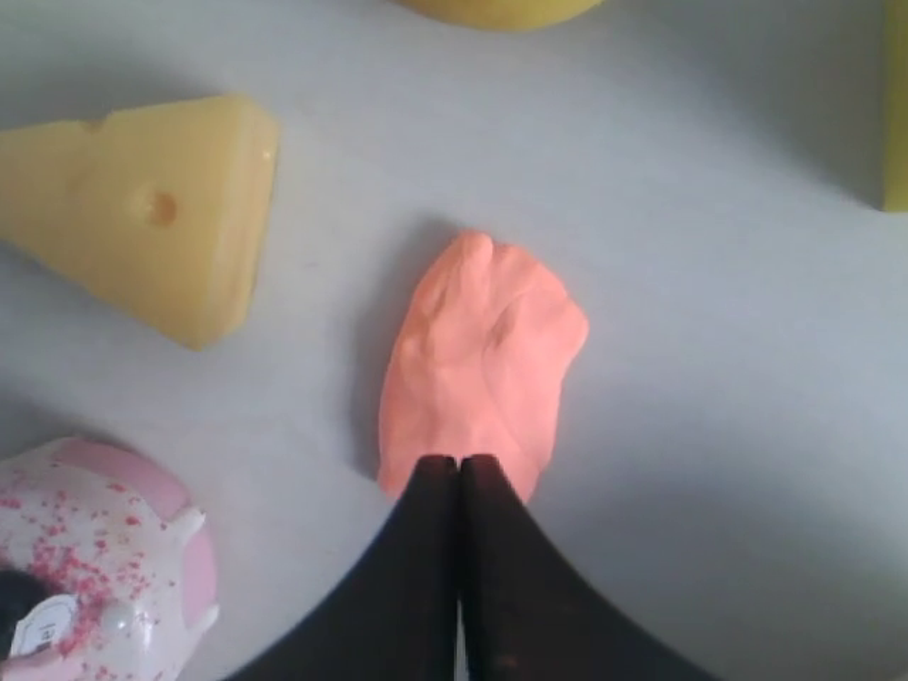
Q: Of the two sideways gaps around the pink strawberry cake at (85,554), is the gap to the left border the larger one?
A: No.
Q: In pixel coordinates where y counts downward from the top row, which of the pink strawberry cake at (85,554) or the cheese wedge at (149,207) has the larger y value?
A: The pink strawberry cake.
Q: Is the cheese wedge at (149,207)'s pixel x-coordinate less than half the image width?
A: Yes.
